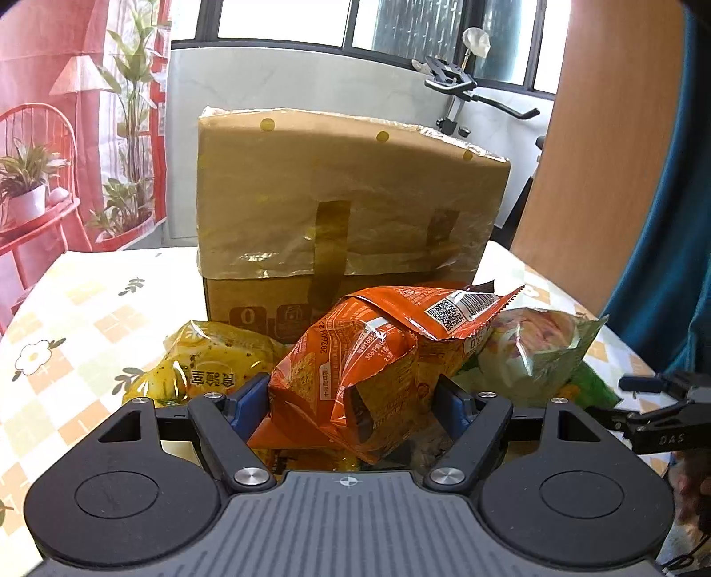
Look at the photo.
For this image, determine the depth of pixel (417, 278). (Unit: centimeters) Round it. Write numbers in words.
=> thirty-two centimetres
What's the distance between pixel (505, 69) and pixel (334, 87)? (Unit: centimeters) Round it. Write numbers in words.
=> ninety-five centimetres
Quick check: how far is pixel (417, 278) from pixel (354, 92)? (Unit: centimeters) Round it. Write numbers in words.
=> one hundred fifty centimetres
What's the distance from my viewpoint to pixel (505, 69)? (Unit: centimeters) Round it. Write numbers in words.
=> one hundred thirty-four centimetres
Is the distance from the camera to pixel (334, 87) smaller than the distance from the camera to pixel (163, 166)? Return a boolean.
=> false
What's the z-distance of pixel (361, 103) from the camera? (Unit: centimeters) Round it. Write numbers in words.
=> one hundred forty-seven centimetres
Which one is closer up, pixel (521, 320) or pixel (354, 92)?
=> pixel (521, 320)
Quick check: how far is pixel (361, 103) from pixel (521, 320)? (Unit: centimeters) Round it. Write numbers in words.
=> one hundred sixty-one centimetres
